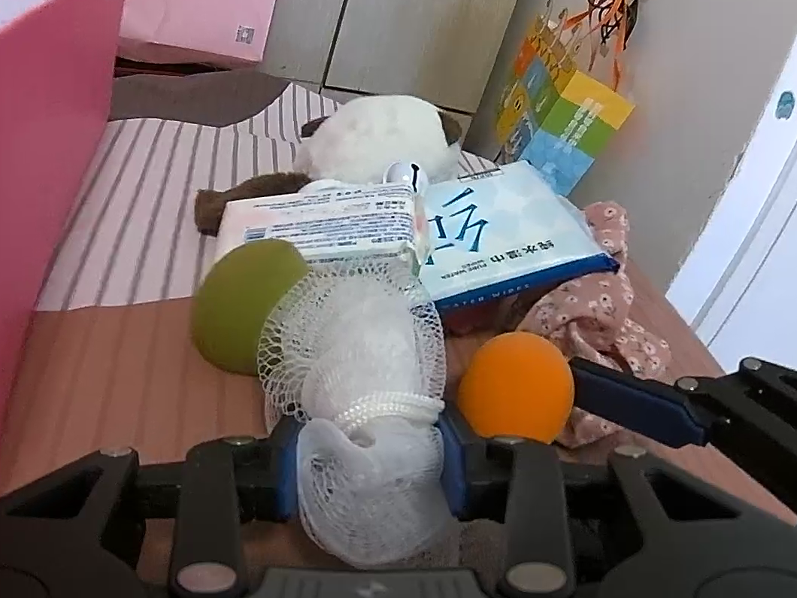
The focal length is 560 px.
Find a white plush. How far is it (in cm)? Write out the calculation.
Location: (368, 134)
Edges: (304, 139), (446, 139)
Apparent size = 446 - 304 = 142 px
Physical size ≈ 6.9 cm
Depth = focal length × physical size / apparent size = 560 × 6.9 / 142 = 27.2 cm
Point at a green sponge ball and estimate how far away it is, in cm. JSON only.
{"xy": [246, 283], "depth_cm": 17.7}
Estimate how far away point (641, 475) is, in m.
0.083
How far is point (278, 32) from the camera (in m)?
0.939
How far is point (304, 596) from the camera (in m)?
0.056
